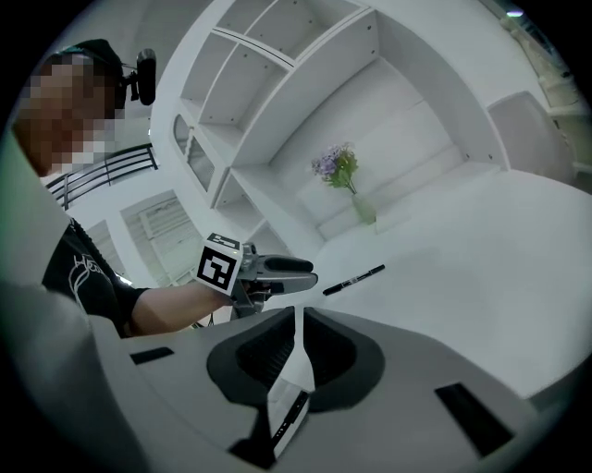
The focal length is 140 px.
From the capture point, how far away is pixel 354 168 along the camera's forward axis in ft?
1.380

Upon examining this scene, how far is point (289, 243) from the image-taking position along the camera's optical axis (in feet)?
1.824

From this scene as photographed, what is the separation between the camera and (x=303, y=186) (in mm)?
667

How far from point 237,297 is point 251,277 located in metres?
0.040

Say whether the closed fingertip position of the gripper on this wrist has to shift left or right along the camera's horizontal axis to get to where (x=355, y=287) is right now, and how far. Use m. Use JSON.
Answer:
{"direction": "right", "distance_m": 0.125}

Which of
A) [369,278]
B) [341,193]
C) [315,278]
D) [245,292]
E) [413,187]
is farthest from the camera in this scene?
[341,193]

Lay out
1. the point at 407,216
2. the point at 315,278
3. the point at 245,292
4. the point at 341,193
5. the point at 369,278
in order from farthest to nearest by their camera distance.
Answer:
the point at 341,193
the point at 407,216
the point at 369,278
the point at 315,278
the point at 245,292

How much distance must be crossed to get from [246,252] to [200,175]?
678mm

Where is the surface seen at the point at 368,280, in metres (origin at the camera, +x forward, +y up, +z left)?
(0.256, -0.087, -0.141)

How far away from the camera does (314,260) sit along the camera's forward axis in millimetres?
578

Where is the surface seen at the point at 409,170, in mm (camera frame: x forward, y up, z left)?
(418, 252, -422)

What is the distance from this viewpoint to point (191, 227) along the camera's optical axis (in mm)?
3024

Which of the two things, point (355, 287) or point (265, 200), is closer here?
point (355, 287)

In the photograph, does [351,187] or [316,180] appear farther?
[316,180]

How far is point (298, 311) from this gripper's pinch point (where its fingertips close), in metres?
0.250

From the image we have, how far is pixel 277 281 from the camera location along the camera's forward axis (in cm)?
21.7

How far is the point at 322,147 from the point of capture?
54.3 cm

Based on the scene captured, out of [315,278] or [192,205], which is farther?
[192,205]

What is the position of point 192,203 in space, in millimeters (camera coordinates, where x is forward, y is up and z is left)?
(1366, 381, 1207)

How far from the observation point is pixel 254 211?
86.1 centimetres

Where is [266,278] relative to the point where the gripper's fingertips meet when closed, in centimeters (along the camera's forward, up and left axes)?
(10.7, -1.3, 4.2)

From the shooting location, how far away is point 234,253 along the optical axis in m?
0.186

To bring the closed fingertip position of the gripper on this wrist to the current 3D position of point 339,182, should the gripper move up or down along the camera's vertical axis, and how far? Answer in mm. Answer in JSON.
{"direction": "up", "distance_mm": 234}

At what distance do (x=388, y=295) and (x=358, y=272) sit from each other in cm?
11.2

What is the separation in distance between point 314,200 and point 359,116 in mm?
415

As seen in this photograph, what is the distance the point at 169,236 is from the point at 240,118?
329.0cm

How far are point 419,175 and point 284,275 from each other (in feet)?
1.939
